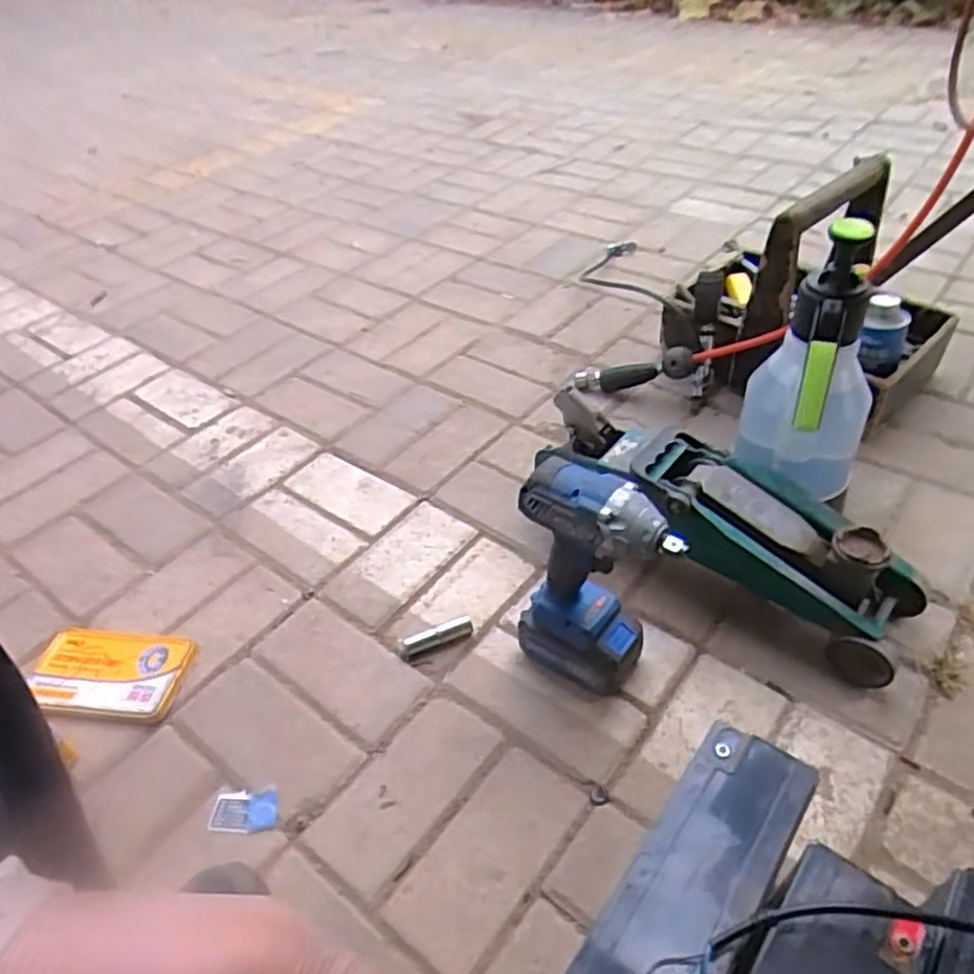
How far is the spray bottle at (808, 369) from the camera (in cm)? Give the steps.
Edge pixels: (864, 218), (785, 479)
Physical size across the view ≈ 29.0 cm
Size in the image = √((864 - 785)² + (479 - 218)²) = 273 px
Focal length ≈ 710 px
Depth = focal length · physical size / size in the image = 710 · 29.0 / 273 = 75.4 cm
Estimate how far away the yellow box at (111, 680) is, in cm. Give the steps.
Edge pixels: (33, 666), (182, 683)
Physical size across the view ≈ 16.2 cm
Size in the image = √((182 - 33)² + (683 - 666)²) = 150 px
Depth = focal length · physical size / size in the image = 710 · 16.2 / 150 = 76.7 cm
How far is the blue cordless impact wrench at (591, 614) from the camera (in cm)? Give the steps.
Edge pixels: (622, 477), (538, 663)
Physical size across the view ≈ 18.9 cm
Size in the image = √((622 - 538)² + (663 - 477)²) = 204 px
Depth = focal length · physical size / size in the image = 710 · 18.9 / 204 = 65.8 cm
